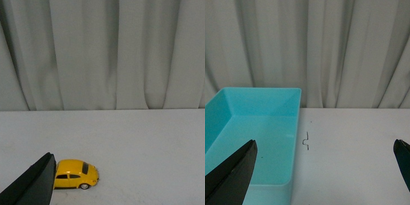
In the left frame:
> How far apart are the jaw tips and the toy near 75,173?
roughly 11.9 inches
